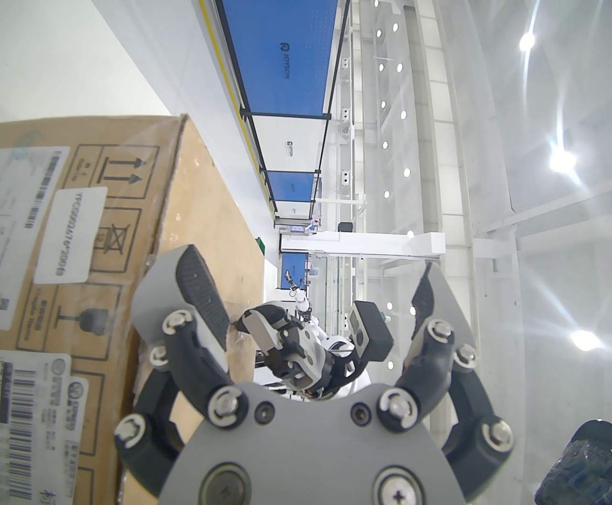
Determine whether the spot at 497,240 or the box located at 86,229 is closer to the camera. the box located at 86,229
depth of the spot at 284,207 around 549.9 centimetres
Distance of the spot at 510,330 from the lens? around 374.9 centimetres
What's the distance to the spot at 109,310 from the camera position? around 9.8 centimetres
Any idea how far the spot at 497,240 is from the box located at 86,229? around 530.8 centimetres
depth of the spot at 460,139 around 476.8 centimetres
